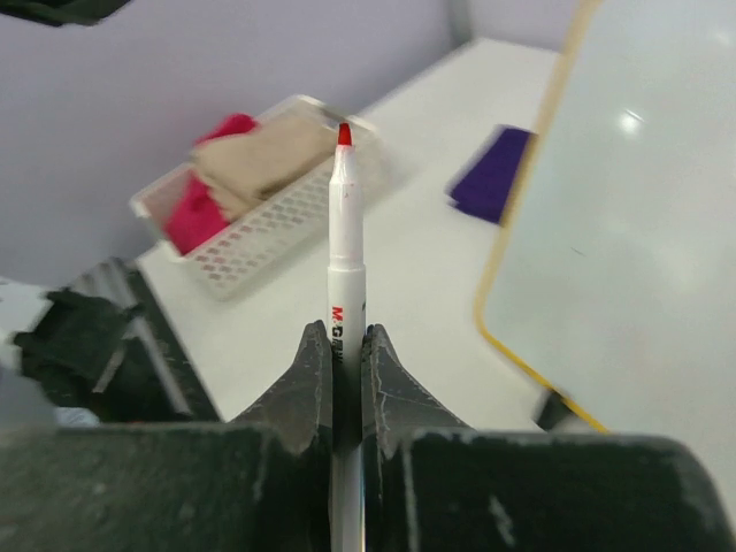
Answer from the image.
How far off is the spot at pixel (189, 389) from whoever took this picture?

About 52.7cm.

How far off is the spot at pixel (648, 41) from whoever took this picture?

About 30.5cm.

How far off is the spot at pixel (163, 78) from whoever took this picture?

About 68.3cm.

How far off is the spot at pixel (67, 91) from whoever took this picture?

About 62.3cm.

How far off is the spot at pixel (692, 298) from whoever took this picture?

About 29.6cm.

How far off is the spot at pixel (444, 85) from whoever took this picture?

About 81.1cm.

